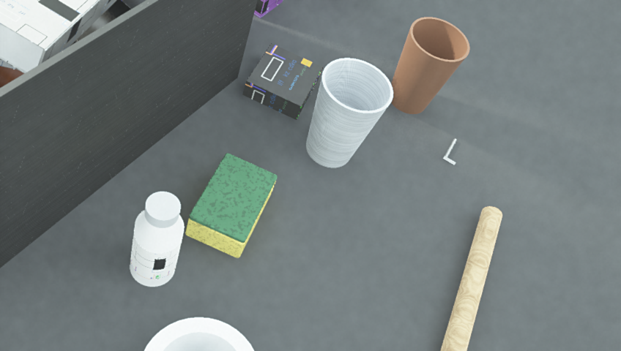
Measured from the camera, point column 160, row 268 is 25 inches away.
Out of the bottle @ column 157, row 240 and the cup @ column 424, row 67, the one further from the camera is the cup.
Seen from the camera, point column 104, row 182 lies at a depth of 28 inches.
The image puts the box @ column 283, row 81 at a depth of 33 inches.
